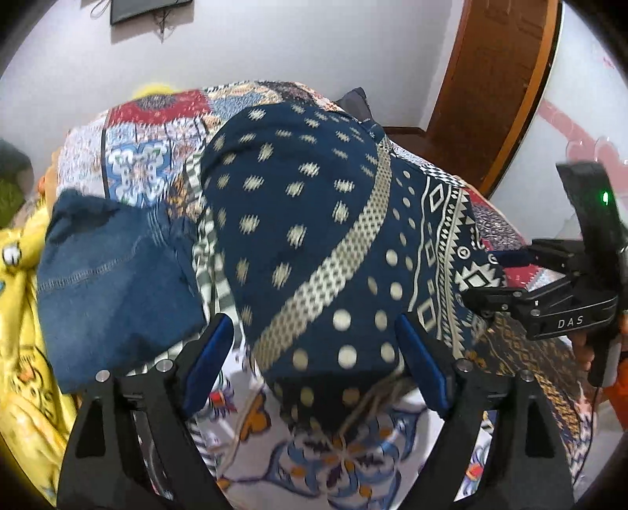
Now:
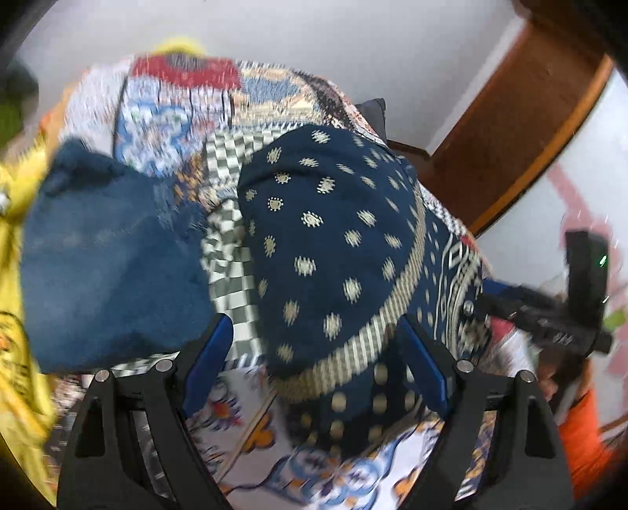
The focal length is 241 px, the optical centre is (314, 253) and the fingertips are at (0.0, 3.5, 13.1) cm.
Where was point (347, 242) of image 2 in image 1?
[287, 194]
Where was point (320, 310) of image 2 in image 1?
[269, 263]
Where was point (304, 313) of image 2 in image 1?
[253, 268]
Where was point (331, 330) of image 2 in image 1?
[279, 279]
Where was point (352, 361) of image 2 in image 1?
[304, 308]
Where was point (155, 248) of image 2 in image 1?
[149, 263]
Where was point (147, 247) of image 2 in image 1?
[144, 265]
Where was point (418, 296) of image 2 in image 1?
[387, 238]
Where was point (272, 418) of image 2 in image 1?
[264, 400]
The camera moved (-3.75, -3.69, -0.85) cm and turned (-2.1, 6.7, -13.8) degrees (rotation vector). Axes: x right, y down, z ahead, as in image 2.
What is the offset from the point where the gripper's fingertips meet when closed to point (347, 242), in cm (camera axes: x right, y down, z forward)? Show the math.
Same point in image 1: (287, 194)
Lens distortion: small
With the camera's turn undone = (287, 194) rotated by (2.1, -6.7, 13.8) degrees = (274, 175)
Disparity in x = 274 - 347 = -73 px
Pixels from centre = 274 - 314 = -40 px
Depth = (focal length × move right - pixels from centre × move ahead) / disparity = (241 × (-3.75) - (-40) × (-0.85)) / (-73) = (-903.75 - 34) / (-73) = -937.75 / (-73) = 12.8 cm
Right of the camera = (x - centre x) × depth / focal length = (347 - 314) × 12.8 / 241 = 1.8 cm
Down from the camera = (y - centre y) × depth / focal length = (242 - 253) × 12.8 / 241 = -0.6 cm
From the fingertips = (right, down, depth) - fingertips = (1.8, -0.6, 12.8) - (0.0, 3.5, 13.1) = (1.8, -4.1, -0.3) cm
Between the fingers? no
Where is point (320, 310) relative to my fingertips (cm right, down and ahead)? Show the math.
Same point in image 1: (269, 263)
Lens distortion: small
With the camera's turn undone = (269, 263) rotated by (2.1, -6.7, 13.8) degrees = (239, 240)
Disparity in x = 239 - 320 = -81 px
Pixels from centre = 239 - 314 = -75 px
Depth = (focal length × move right - pixels from centre × move ahead) / disparity = (241 × (-3.75) - (-75) × (-0.85)) / (-81) = (-903.75 - 63.75) / (-81) = -967.5 / (-81) = 11.9 cm
Right of the camera = (x - centre x) × depth / focal length = (320 - 314) × 11.9 / 241 = 0.3 cm
Down from the camera = (y - centre y) × depth / focal length = (310 - 253) × 11.9 / 241 = 2.8 cm
From the fingertips = (right, down, depth) - fingertips = (0.3, 2.8, 11.9) - (0.0, 3.5, 13.1) = (0.3, -0.7, -1.2) cm
Between the fingers? yes
